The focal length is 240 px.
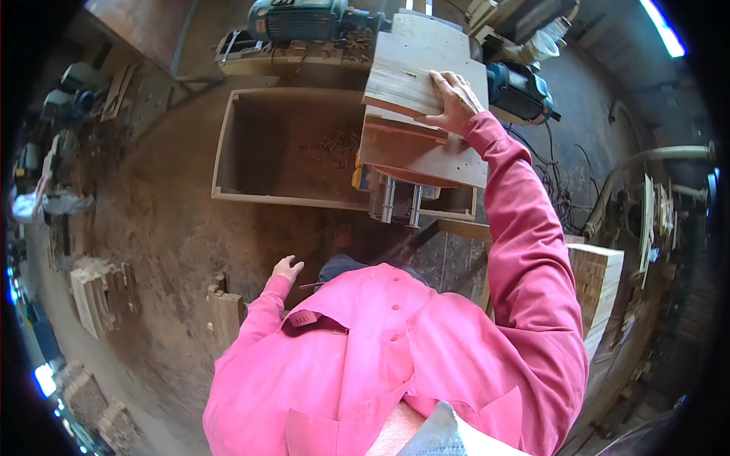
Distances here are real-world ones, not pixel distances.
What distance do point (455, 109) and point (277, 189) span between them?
1.076 metres

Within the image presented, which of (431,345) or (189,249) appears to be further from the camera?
(189,249)

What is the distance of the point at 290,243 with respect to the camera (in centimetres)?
151.5

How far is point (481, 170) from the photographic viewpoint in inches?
21.42

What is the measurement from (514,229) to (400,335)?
24.7cm

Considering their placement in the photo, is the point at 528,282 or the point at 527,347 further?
the point at 528,282

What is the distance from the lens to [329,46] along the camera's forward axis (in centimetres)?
82.1

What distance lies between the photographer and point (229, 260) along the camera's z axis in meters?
1.469

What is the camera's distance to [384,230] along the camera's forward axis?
5.039ft

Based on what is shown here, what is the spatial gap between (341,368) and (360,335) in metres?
0.060

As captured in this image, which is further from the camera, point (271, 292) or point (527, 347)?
point (271, 292)

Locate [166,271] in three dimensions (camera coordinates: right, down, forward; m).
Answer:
(-1.639, 0.343, 1.371)

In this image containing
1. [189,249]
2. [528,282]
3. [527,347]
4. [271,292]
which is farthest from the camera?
[189,249]

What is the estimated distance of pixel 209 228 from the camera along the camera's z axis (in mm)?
1386

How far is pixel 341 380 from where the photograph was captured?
0.207 m

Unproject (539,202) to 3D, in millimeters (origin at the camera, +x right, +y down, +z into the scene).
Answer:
(282, -45, 303)

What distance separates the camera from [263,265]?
4.982 ft

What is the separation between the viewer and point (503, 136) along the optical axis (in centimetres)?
37.3

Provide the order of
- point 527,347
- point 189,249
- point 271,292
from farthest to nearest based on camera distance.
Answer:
point 189,249, point 271,292, point 527,347

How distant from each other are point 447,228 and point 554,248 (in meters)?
1.341

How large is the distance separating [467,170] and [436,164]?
85mm

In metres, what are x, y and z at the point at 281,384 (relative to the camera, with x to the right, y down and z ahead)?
(-0.091, 0.166, 0.198)

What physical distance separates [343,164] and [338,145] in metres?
0.120
